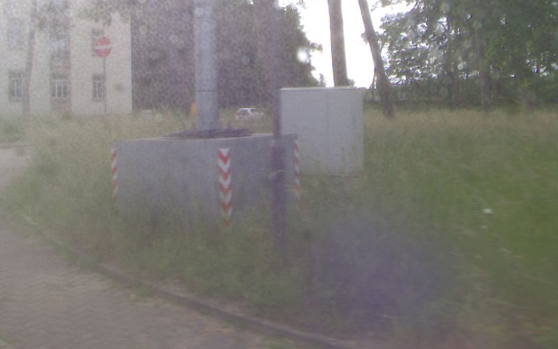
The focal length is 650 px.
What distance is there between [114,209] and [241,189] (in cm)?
130

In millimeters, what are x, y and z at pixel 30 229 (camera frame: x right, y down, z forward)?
(-2908, 623, 7614)

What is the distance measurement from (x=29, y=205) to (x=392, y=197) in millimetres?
5327

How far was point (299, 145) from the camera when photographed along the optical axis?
7.09 meters

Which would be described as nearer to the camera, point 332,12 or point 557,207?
point 557,207

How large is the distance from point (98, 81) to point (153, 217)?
49027 mm

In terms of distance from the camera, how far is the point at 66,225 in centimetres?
691

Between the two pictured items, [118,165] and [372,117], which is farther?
[372,117]

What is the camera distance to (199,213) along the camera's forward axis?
5698 mm

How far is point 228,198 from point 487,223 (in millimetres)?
2176

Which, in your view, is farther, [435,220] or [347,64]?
[347,64]

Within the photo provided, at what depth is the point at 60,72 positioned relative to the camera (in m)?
48.5

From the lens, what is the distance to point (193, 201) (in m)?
5.89

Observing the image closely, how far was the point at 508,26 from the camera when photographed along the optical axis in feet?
57.8

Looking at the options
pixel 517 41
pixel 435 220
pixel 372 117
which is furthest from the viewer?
pixel 517 41

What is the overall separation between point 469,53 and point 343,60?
1205 inches

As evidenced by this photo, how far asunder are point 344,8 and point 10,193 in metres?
10.9

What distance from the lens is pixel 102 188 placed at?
642 cm

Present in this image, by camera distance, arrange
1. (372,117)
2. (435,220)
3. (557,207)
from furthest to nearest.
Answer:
(372,117) → (435,220) → (557,207)

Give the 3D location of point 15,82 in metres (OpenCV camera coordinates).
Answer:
(-18.60, -6.24, 45.04)

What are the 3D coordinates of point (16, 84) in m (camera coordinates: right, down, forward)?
(-18.59, -6.10, 45.06)

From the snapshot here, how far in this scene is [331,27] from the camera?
17.8 m

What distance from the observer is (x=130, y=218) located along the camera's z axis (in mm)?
6244
